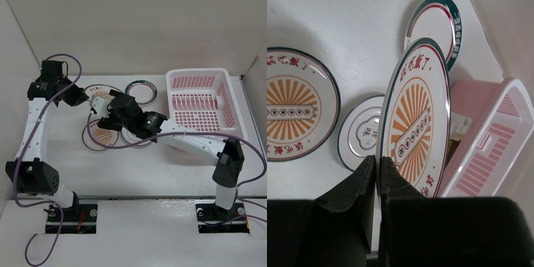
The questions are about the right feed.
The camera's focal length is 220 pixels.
[request] Give me the depth of the flat white table at 346,33. Reply in plain English.
[reply] The z-distance from the camera to the flat white table at 346,33 is 35.5 cm.
[request] Give me the depth of the point at 493,184. Reply in plain English.
[reply] The z-distance from the camera to the point at 493,184 is 69.8 cm.
[request] Give me the depth of the big pink-and-white plastic dish rack at 490,144. Reply in plain English.
[reply] The z-distance from the camera to the big pink-and-white plastic dish rack at 490,144 is 74.3 cm.
[request] Give me the depth of the white green-banded plate at 435,28. Reply in plain English.
[reply] The z-distance from the camera to the white green-banded plate at 435,28 is 47.1 cm.
[request] Give me the depth of the point at 359,201. Reply in plain English.
[reply] The z-distance from the camera to the point at 359,201 is 7.3 cm.
[request] Give me the depth of the point at 455,182. Reply in plain English.
[reply] The z-distance from the camera to the point at 455,182 is 76.7 cm.
[request] the depth at the point at 408,97? Reply in plain English.
[reply] Relative to the camera, the point at 408,97 sits at a depth of 18.6 cm.
[request] What's the depth to the point at 499,25? Reply in plain English.
[reply] In this image, the depth of the point at 499,25 is roughly 56.4 cm.
